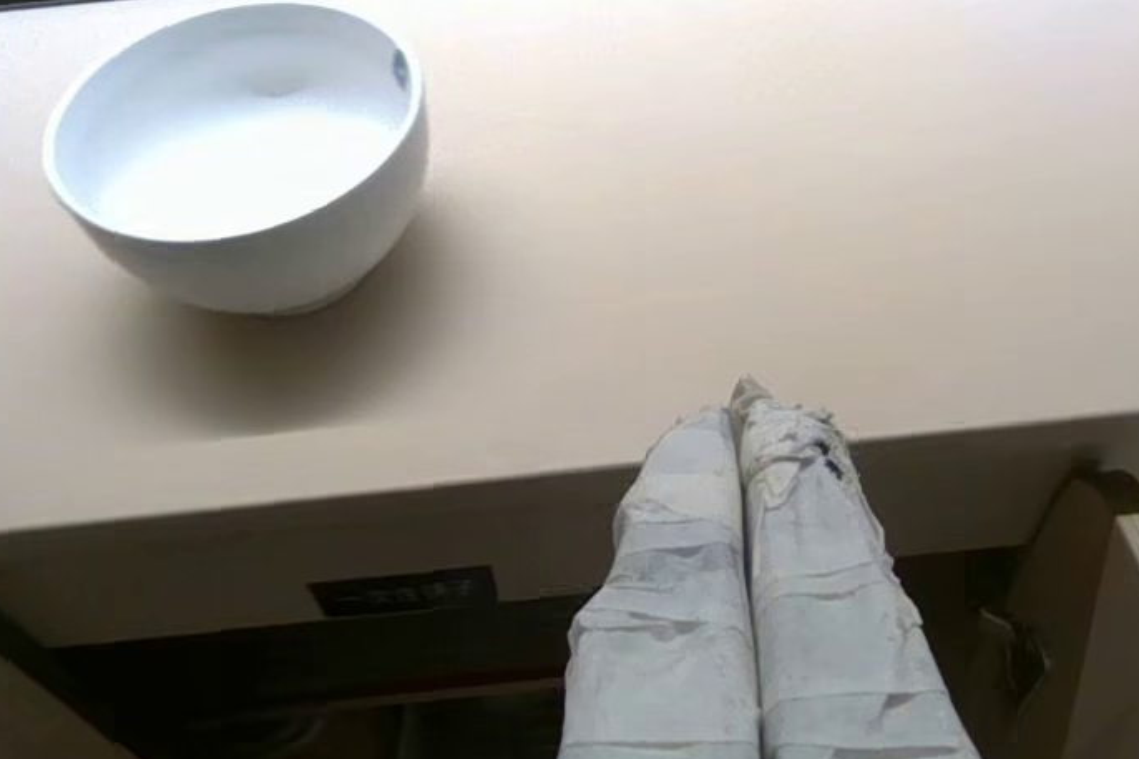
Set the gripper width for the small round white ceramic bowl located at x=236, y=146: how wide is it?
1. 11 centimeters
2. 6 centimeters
1.
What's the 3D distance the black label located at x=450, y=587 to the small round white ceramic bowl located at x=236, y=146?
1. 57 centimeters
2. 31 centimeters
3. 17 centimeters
3.
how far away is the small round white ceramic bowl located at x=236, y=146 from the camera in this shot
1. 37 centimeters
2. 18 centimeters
1.
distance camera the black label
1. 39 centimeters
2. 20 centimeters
1.
